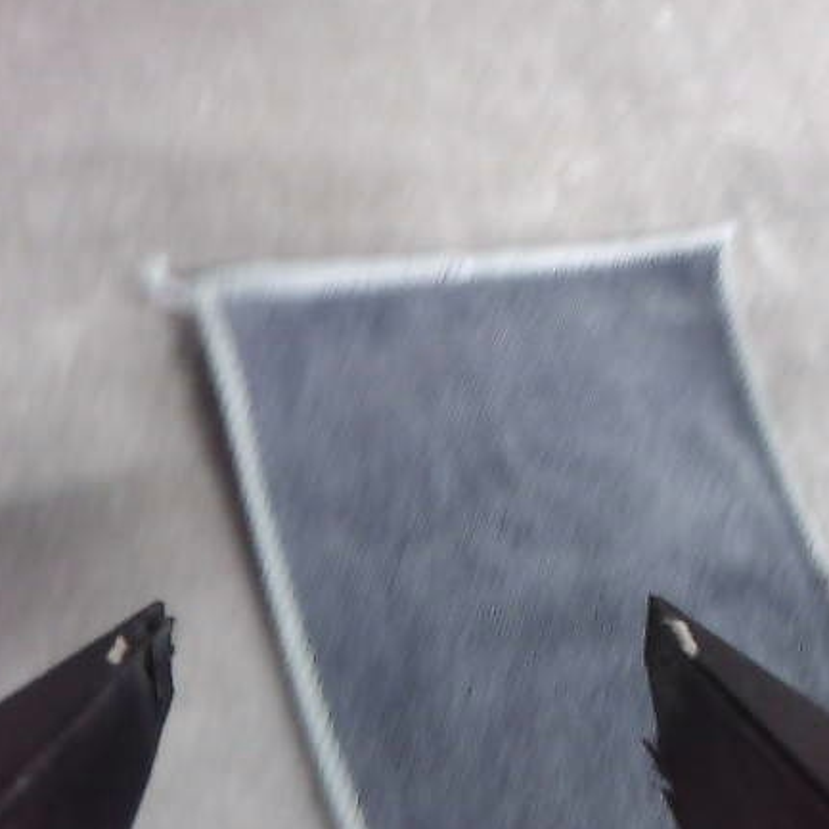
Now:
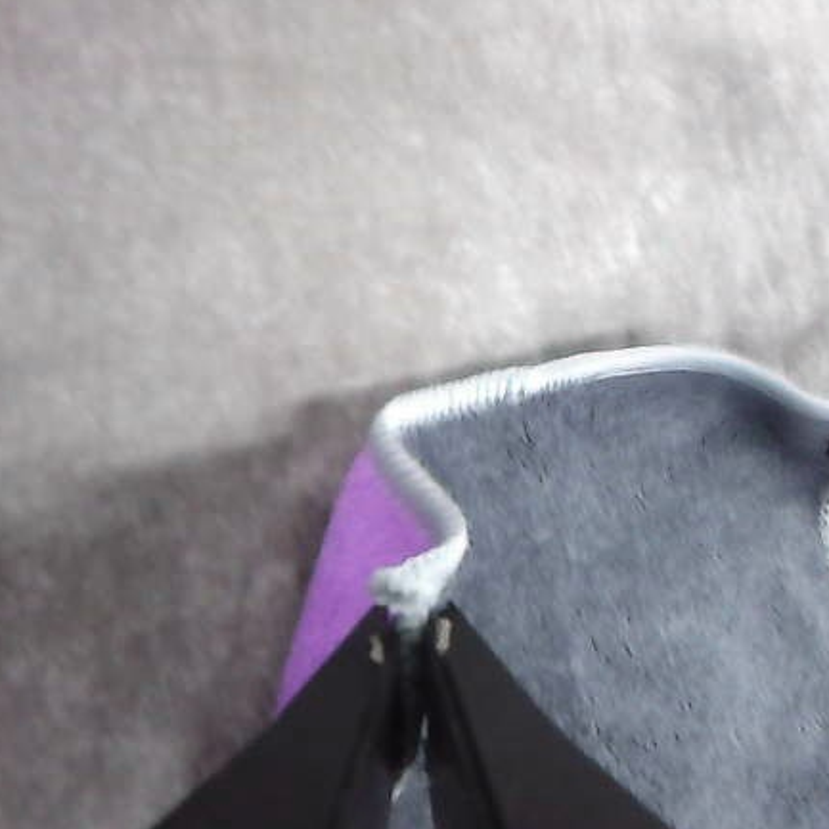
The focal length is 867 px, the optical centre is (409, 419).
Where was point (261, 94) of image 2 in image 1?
[279, 123]
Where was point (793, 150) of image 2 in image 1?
[710, 150]
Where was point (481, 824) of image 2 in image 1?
on the gripper
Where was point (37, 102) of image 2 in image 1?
[160, 129]
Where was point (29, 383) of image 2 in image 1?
[161, 254]
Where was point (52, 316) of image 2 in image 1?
[171, 225]
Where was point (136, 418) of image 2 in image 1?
[215, 275]
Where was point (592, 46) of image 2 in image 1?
[513, 89]
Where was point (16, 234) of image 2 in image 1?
[152, 187]
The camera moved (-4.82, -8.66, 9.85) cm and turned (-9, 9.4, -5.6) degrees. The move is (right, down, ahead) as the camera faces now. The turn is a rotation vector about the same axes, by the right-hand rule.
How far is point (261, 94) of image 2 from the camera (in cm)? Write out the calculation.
Same point in image 1: (279, 123)
Lens distortion: small
With the camera's turn undone = (279, 123) rotated by (9, -9.4, 5.6) degrees = (154, -75)
Disparity in y = -75 - 94 = -169 px
Pixels from centre = -75 - 419 = -494 px
Depth = (focal length * move down - pixels from centre * move ahead) / disparity = (867 * (-8.66) - (-494) * 9.85) / (-169) = (-7508.22 - (-4865.9)) / (-169) = -2642.32 / (-169) = 15.6 cm
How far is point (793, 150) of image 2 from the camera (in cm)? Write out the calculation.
Same point in image 1: (710, 150)
Lens distortion: small
With the camera's turn undone = (710, 150) rotated by (9, -9.4, 5.6) degrees = (602, 33)
Disparity in x = 602 - 793 = -191 px
Pixels from centre = 602 - 409 = 193 px
Depth = (focal length * move right - pixels from centre * move ahead) / disparity = (867 * (-4.82) - 193 * 9.85) / (-191) = (-4178.94 - 1901.05) / (-191) = -6079.99 / (-191) = 31.8 cm
